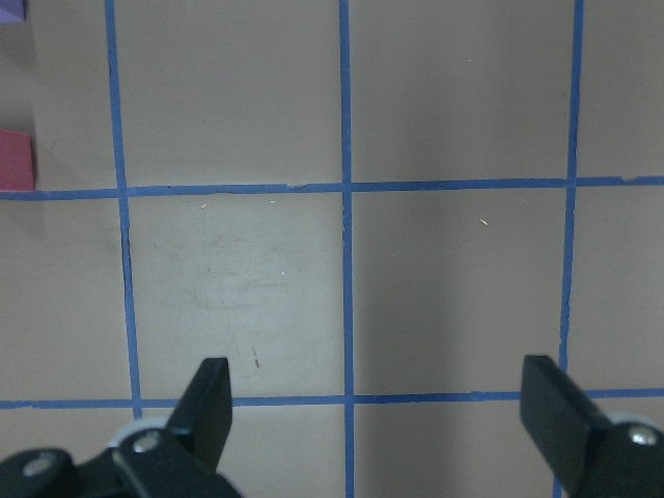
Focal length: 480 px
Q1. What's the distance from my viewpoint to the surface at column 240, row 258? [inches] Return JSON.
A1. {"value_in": 20.5}

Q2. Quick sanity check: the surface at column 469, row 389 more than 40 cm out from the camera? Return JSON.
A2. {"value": true}

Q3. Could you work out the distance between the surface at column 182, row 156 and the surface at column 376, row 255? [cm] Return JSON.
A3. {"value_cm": 23.3}

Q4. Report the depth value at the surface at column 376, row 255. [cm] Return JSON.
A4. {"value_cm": 52.2}

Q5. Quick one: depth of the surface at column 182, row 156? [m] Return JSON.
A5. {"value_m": 0.513}

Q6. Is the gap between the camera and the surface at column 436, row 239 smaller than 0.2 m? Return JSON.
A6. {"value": false}

